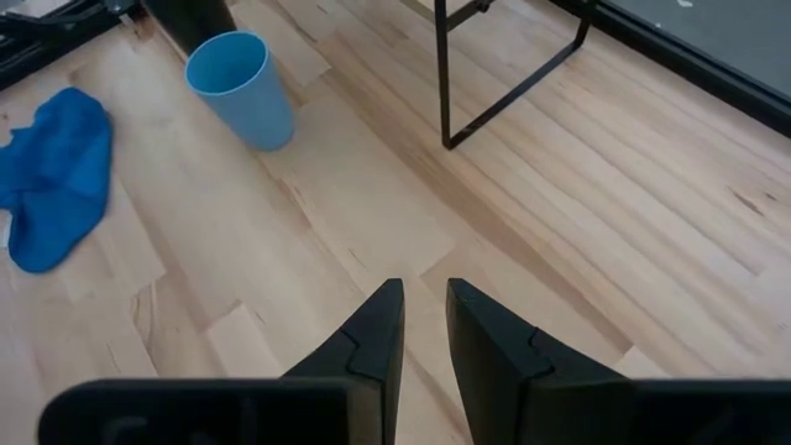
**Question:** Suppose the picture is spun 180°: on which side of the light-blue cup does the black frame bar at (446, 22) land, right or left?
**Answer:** Left.

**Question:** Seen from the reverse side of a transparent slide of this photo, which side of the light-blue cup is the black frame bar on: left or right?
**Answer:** Left.

